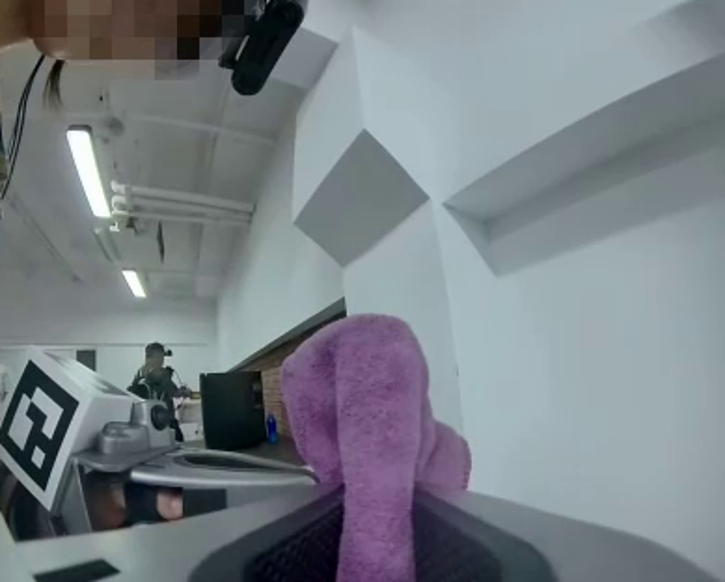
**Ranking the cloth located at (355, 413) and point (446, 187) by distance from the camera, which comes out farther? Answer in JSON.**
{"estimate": "point (446, 187)"}

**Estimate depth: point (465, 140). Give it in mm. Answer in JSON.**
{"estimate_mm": 571}

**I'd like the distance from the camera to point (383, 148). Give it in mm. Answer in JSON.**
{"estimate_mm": 583}

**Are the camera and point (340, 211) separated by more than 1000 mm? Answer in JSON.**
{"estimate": false}

